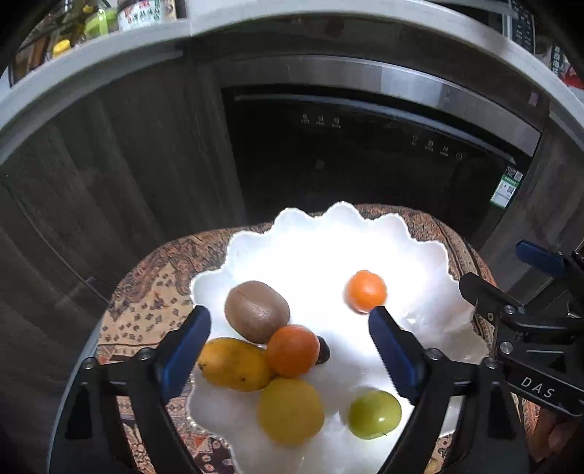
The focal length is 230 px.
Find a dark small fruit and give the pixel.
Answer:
[323, 350]

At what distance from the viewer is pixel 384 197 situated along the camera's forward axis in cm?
40.4

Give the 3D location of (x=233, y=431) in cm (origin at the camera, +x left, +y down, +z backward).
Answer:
(4.4, 14.7, -13.0)

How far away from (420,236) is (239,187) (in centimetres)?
43.1

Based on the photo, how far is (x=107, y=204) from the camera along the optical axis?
0.26 metres

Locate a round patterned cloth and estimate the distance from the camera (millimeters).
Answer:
[153, 291], 265 millimeters

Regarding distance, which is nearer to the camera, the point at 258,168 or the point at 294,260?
the point at 294,260

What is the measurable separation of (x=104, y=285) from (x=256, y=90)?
1.432 feet

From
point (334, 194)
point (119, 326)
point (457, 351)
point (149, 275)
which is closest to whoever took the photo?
point (457, 351)

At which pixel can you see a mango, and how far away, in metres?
(233, 364), 0.160 metres

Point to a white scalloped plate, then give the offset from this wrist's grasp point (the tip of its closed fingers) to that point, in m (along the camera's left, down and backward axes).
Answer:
(328,237), offset (-0.045, -0.046, -0.121)

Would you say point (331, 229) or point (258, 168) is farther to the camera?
point (258, 168)

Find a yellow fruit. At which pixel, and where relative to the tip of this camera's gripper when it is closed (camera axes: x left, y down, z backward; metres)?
(291, 410), offset (-0.002, 0.086, -0.004)

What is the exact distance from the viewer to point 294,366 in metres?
0.16

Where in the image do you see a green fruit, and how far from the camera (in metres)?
[373, 414], 0.130 metres

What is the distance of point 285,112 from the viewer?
13.76 inches

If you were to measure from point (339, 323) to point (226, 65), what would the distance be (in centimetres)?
45.6

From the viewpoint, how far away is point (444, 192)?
330mm

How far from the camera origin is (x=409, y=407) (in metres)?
0.15

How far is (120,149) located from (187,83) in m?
0.19

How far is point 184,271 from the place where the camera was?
286 millimetres

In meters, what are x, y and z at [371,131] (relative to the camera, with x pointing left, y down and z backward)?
(-0.136, -0.191, -0.315)

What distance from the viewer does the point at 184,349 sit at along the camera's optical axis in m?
0.08
